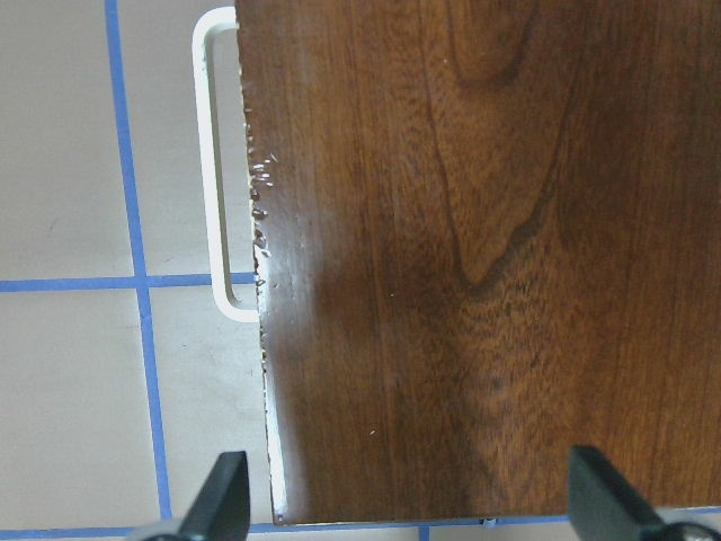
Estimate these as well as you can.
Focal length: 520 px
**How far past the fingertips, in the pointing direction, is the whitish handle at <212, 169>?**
130 mm

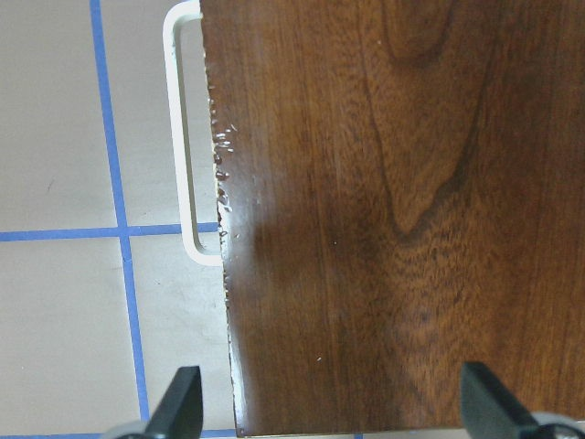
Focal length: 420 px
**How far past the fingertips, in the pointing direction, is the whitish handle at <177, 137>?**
120 mm

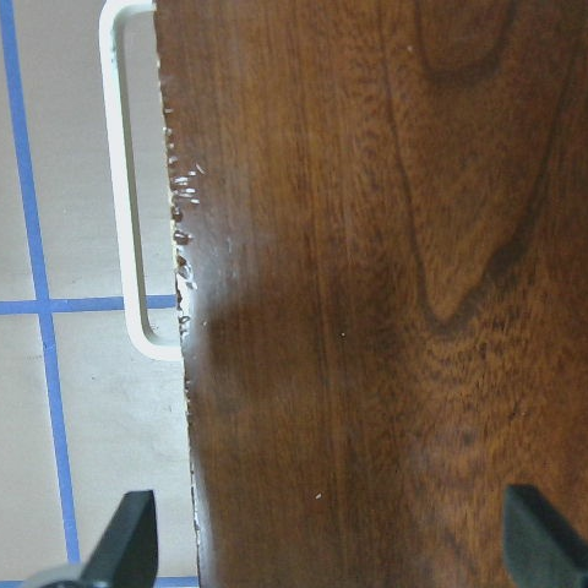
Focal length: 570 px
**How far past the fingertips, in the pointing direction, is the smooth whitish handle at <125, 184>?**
106 mm

